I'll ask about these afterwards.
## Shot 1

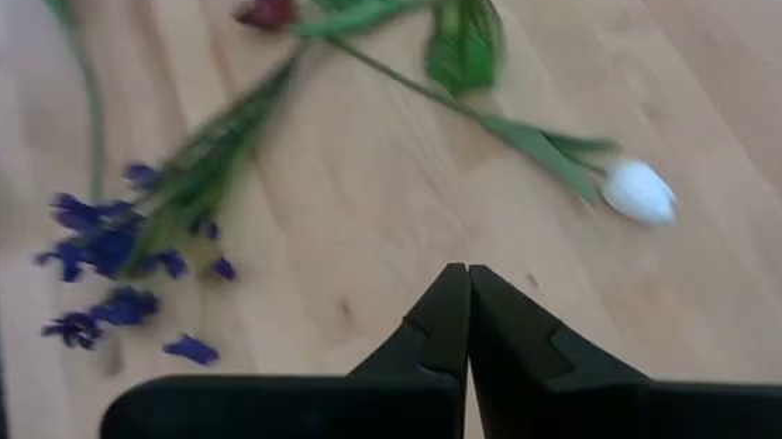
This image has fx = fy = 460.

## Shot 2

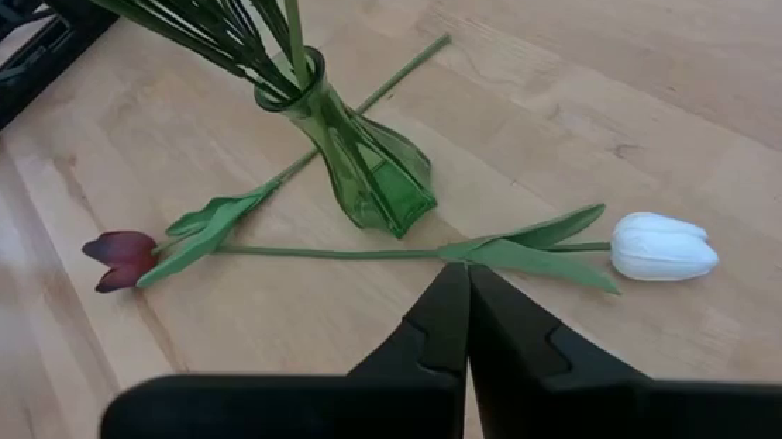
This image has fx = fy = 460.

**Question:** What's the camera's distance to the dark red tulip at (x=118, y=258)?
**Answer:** 13.1 inches

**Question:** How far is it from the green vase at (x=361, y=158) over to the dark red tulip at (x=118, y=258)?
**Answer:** 8.7 inches

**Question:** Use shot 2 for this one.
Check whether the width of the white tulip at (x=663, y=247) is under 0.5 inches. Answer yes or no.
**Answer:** no

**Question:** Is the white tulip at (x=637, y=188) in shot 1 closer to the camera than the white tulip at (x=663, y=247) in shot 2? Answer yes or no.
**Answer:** no

